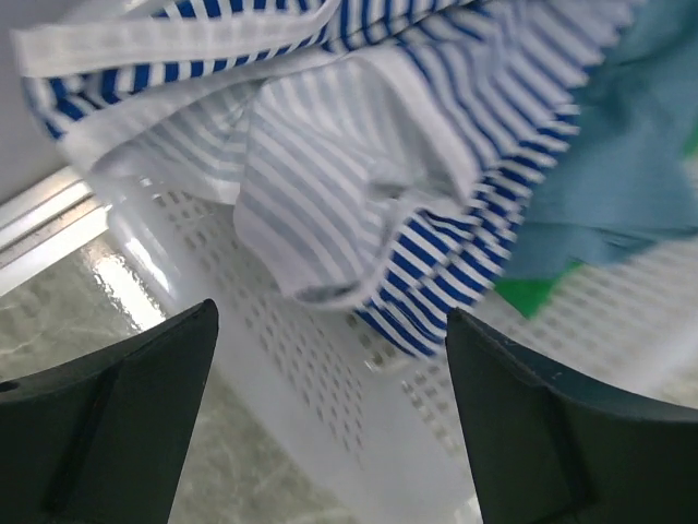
* **the teal cloth at [618, 193] forward offset from fingertips along the tool axis:** 10.8 cm
* **the teal cloth at [618, 193] lateral offset from jaws:** right: 16.1 cm
* **the striped cloth at [388, 163] left-right offset from the gripper axis:** right: 2.4 cm
* **gripper approach distance the striped cloth at [388, 163]:** 8.5 cm
